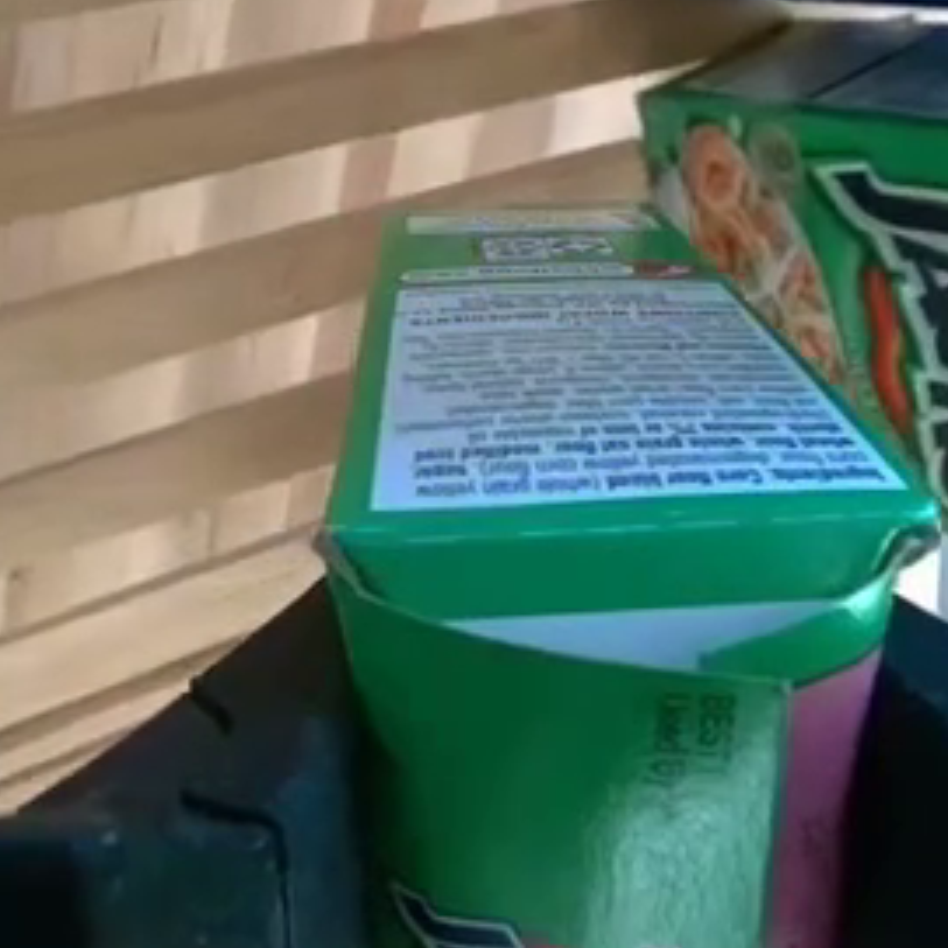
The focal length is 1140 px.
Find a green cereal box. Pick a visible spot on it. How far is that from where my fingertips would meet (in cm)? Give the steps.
Where the fingertips would meet: pixel (598, 593), depth ≈ 10.9 cm
Green cereal box: pixel (624, 522), depth ≈ 7.3 cm
Ahead = object depth - fingertip depth = 7.3 - 10.9 = -3.6 cm
Right of the fingertips ≈ -0.2 cm
Down from the fingertips ≈ -1.1 cm
Straight-line distance = √(ahead² + right² + down²) = √((-3.6)² + (-0.2)² + (-1.1)²) = 3.8 cm
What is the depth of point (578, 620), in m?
0.074
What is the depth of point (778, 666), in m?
0.075
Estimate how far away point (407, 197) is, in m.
0.200
